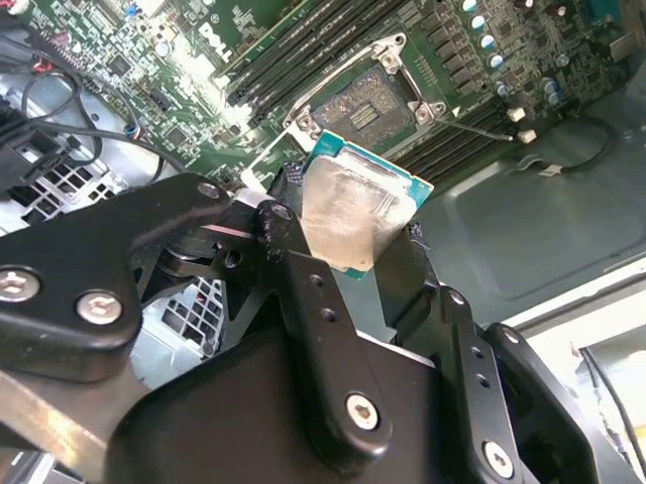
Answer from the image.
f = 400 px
Depth to the surface at (266,374), please.
[A] 34 mm
[B] 17 mm
[C] 69 mm
Answer: [C]
I'd like the distance from the camera to the surface at (536,71).
[A] 85 mm
[B] 152 mm
[C] 271 mm
Answer: [C]
depth of the surface at (461,178)
[A] 600 mm
[B] 318 mm
[C] 169 mm
[D] 89 mm
Answer: [B]
what is distance of the surface at (340,201) to the camera
[A] 140 mm
[B] 65 mm
[C] 31 mm
Answer: [A]
Give the depth of the surface at (354,170) relative to the camera.
[A] 136 mm
[B] 606 mm
[C] 65 mm
[D] 287 mm
Answer: [A]
Calculate the distance from the surface at (340,201) to the surface at (536,71).
[A] 140 mm
[B] 218 mm
Answer: [B]
